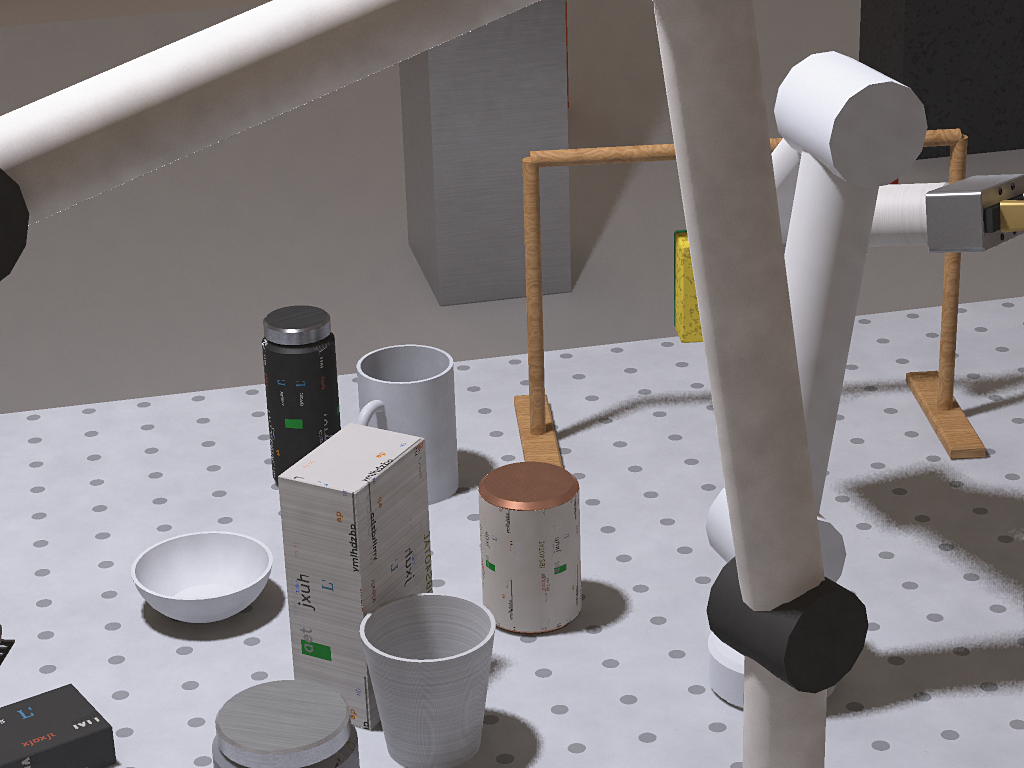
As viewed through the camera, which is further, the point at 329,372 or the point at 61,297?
the point at 61,297

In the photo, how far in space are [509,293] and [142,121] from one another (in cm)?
304.2

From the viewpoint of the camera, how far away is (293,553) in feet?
4.97

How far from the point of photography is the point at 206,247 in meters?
4.35

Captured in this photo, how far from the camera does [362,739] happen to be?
5.035 feet

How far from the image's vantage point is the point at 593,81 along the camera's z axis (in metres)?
5.29

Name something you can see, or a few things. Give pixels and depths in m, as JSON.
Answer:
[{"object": "box", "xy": [352, 551], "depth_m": 1.489}, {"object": "jar", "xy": [299, 383], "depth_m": 1.831}]

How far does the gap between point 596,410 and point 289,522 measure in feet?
1.82

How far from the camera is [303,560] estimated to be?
1513mm

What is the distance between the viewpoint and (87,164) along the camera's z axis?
1.01 metres

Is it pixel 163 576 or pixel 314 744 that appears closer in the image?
pixel 314 744

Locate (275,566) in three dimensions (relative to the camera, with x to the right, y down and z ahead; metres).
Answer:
(-0.186, 0.144, 1.762)

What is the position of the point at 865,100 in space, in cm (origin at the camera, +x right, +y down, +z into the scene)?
(21.9, -17.6, 138.7)

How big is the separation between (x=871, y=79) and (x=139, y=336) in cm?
271.3

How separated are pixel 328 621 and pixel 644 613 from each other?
27.3 centimetres

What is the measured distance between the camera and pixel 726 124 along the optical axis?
3.798ft

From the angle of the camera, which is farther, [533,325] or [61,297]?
[61,297]

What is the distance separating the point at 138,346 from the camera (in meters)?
3.92
